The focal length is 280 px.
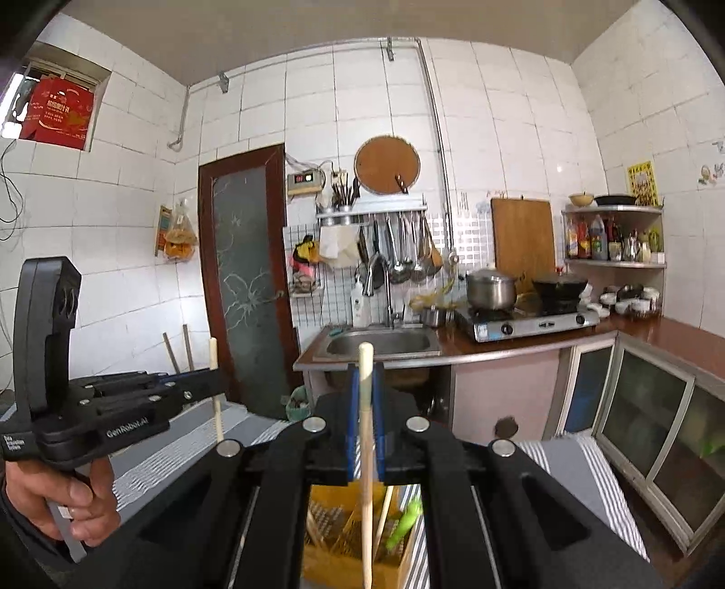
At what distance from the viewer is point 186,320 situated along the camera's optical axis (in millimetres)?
1720

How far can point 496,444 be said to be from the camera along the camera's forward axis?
0.068 metres

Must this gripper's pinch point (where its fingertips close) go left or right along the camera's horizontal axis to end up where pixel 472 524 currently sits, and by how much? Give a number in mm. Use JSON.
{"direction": "right", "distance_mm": 23}

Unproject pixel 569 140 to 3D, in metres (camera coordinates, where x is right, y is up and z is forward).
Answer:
(1.464, 1.119, 1.329)

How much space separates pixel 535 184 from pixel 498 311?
923 millimetres

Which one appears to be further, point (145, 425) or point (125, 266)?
point (125, 266)

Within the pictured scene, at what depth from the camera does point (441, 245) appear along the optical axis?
1506 mm

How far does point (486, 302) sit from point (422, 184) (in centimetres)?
76.4

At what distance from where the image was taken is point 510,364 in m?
1.038

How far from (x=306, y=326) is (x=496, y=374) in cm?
109.7

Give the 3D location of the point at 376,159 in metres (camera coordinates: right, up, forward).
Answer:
(0.078, 0.786, 1.450)

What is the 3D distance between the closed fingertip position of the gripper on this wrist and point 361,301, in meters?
1.390

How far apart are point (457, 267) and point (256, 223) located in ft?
4.017

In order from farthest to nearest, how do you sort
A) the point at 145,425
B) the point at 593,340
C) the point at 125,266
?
the point at 125,266 > the point at 593,340 > the point at 145,425

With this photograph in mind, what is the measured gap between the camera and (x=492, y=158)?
1.411m

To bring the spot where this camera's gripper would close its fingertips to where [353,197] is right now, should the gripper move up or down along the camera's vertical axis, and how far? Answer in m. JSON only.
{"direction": "up", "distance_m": 0.593}

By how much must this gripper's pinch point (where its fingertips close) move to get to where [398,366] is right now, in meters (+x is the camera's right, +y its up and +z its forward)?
(0.131, -0.219, 0.886)

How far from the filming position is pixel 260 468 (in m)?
0.065

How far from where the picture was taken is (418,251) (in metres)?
1.482

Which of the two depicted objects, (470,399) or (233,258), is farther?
(233,258)

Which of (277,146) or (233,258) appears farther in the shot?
(233,258)

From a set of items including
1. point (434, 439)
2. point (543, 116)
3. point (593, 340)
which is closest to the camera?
point (434, 439)

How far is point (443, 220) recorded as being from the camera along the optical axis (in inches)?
58.53

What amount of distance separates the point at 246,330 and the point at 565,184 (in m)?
2.349

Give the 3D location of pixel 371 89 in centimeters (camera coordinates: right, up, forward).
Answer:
(5.2, 130.5, 139.5)

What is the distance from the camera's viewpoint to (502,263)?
1472mm

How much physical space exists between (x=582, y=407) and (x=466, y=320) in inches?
31.91
